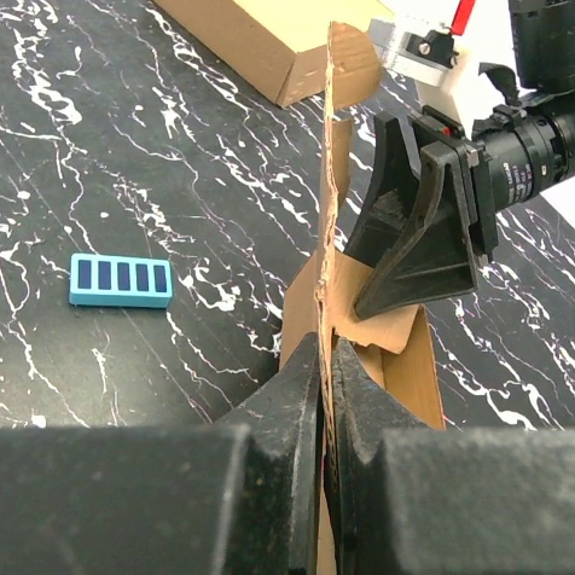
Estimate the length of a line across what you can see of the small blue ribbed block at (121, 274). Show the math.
True size ≈ 3.1 cm
Endpoints: (120, 305), (122, 257)
Apparent size = √((122 − 120)² + (305 − 257)²) = 48 px
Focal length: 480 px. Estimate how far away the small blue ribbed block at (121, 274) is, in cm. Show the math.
Distance = focal length × true size / apparent size = 480 × 3.1 / 48 = 31.0 cm
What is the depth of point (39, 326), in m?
0.27
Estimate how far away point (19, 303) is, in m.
0.27
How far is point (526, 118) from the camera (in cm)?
29.5
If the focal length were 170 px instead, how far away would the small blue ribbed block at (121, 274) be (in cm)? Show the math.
Distance = focal length × true size / apparent size = 170 × 3.1 / 48 = 11.0 cm
